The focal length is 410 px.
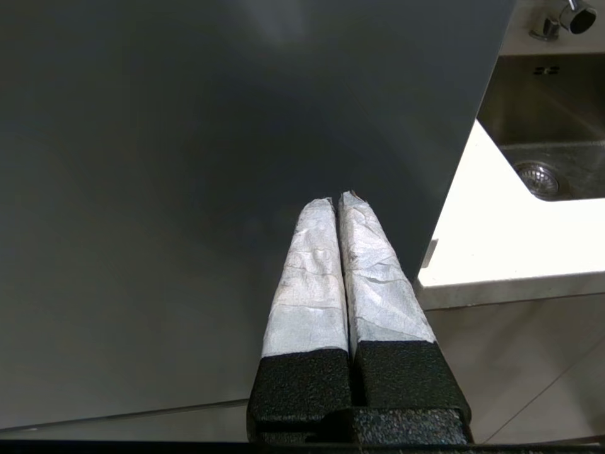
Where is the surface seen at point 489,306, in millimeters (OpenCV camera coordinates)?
(200, 85, 436)

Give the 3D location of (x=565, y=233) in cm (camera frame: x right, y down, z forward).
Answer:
(27.8, 0.7, 43.0)

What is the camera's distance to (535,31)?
0.79 meters

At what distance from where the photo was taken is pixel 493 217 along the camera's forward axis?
1.457ft

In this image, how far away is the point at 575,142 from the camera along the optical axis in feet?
3.01

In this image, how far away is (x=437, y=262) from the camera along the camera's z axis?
0.40 m

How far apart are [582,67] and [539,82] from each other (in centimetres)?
8.4

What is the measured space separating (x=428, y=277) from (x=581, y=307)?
0.22 metres

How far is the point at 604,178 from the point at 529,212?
1.790 ft

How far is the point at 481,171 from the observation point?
0.50m

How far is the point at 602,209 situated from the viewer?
17.88 inches

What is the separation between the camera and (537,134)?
91.3 centimetres

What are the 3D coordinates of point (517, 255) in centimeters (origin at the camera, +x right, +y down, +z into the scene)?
(21.5, 2.9, 40.8)

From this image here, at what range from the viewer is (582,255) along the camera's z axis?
0.41 meters

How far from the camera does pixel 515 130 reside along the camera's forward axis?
0.90m

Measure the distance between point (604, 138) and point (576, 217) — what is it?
0.64m
